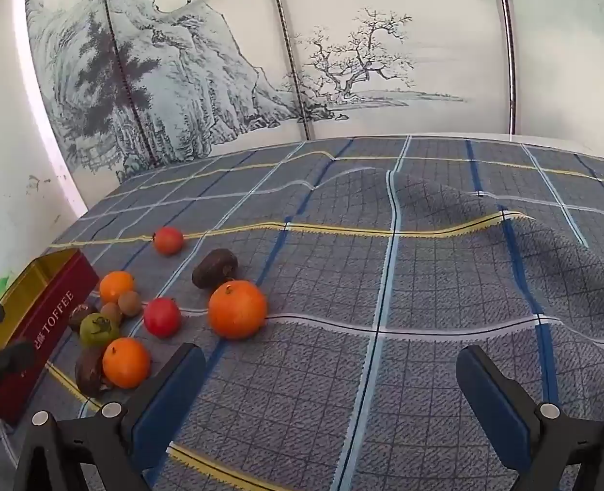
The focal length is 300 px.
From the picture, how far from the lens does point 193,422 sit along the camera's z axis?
14.9 cm

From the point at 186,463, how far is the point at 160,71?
2.840ft

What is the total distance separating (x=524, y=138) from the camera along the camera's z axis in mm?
420

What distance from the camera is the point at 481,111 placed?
526 mm

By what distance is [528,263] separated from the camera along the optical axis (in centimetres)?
17.5

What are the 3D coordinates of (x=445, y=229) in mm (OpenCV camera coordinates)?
(126, -15, 241)

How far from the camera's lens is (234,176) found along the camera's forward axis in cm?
49.8

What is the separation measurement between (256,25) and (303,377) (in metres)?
0.728

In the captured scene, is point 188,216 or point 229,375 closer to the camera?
point 229,375

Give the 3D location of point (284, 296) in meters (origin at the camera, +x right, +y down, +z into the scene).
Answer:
(-0.013, 0.038, 0.221)

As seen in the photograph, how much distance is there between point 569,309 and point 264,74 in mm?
732

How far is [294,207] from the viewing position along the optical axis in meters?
0.332

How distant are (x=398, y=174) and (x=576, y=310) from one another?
21.5 cm

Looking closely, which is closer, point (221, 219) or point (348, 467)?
point (348, 467)

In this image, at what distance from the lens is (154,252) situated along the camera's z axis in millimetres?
341

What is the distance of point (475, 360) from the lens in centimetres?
8.0

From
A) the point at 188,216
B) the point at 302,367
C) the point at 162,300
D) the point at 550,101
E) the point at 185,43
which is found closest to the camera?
the point at 302,367

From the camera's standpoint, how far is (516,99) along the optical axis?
47.4 cm

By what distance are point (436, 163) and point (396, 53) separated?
343mm

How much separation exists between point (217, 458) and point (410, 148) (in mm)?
469

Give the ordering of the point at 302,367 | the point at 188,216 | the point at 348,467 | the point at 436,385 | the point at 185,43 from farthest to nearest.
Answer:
the point at 185,43, the point at 188,216, the point at 302,367, the point at 436,385, the point at 348,467

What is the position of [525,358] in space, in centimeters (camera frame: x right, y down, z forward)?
(12.2, 6.2, 12.2)

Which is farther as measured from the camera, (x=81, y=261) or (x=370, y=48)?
(x=370, y=48)
